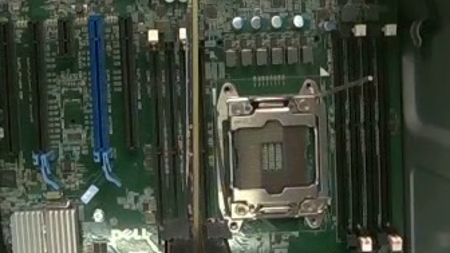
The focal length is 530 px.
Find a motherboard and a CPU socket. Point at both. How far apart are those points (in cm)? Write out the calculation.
Motherboard: pixel (64, 80), depth ≈ 36.4 cm
CPU socket: pixel (273, 150), depth ≈ 36.3 cm
Difference in the image plane ≈ 15.2 cm
Depth difference = 36.4 - 36.3 = 0.1 cm
Straight-line distance = sqrt(difference in the image plane^2 + depth difference^2) = sqrt(15.2^2 + 0.1^2) = 15.2 cm
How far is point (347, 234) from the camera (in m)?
0.349
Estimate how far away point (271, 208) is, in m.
0.361
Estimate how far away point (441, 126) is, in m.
0.324
